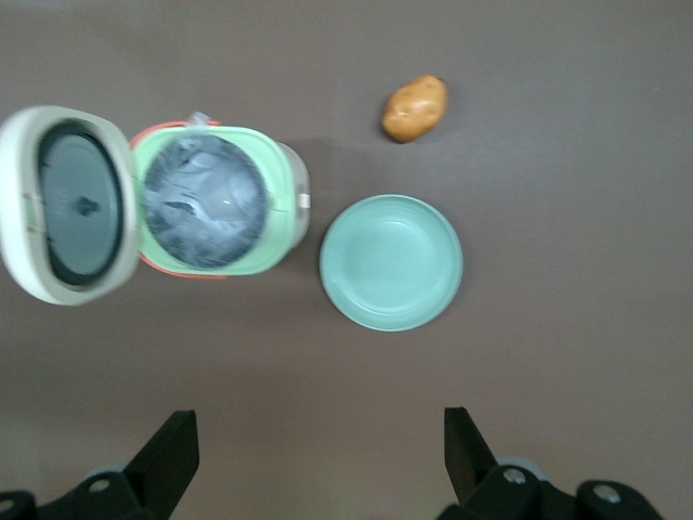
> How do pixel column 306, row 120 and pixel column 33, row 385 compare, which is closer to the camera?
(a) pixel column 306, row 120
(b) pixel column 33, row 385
a
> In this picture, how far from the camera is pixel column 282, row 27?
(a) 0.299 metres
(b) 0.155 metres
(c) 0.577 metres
c
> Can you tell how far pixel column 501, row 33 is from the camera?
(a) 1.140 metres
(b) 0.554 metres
b
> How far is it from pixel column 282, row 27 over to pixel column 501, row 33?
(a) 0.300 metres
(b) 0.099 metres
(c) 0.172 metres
a
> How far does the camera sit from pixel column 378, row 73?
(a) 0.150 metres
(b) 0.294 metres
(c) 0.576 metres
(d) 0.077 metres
c
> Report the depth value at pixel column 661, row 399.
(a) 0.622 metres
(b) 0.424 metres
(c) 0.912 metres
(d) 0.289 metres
a
